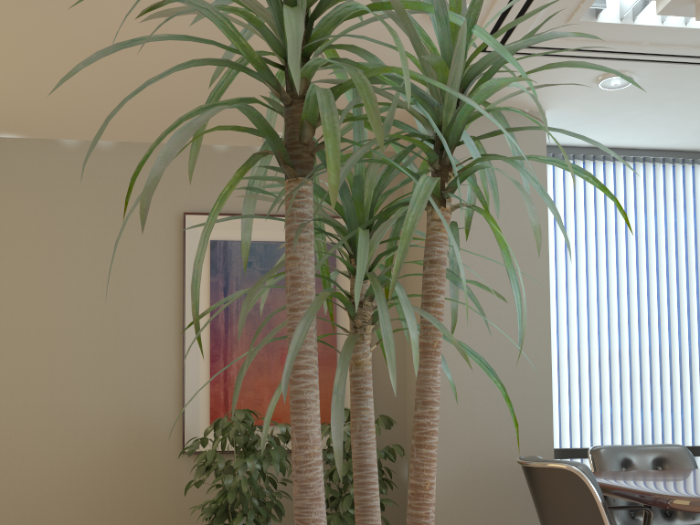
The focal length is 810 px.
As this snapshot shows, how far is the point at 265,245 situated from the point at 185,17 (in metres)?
2.06

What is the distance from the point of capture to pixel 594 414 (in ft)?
19.3

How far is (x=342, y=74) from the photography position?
5.07ft

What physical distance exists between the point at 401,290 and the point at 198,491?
4.81 metres

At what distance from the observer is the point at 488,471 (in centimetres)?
497

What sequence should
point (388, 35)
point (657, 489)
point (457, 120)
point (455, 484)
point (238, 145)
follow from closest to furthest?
point (457, 120), point (657, 489), point (388, 35), point (455, 484), point (238, 145)

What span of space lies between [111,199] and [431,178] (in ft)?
16.9

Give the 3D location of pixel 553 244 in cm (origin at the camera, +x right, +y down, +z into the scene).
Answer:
(154, -14, 612)

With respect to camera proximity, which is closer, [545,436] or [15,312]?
[545,436]

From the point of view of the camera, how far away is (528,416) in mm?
5067

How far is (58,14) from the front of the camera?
4237 mm

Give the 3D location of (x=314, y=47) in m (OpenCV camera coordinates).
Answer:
(-0.05, -0.33, 1.32)

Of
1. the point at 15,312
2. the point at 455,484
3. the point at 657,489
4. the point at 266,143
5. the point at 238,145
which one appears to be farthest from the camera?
the point at 238,145

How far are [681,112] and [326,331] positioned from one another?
113 inches

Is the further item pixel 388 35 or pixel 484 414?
pixel 484 414

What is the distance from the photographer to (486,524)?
4.91 meters

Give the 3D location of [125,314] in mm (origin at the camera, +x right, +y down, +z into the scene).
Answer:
(-1604, 378, 5831)

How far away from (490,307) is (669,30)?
187cm

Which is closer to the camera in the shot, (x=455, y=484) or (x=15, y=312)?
(x=455, y=484)

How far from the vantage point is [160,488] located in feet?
18.4

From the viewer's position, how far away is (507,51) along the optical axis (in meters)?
1.22

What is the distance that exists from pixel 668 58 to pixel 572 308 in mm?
2024

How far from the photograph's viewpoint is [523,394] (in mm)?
5092
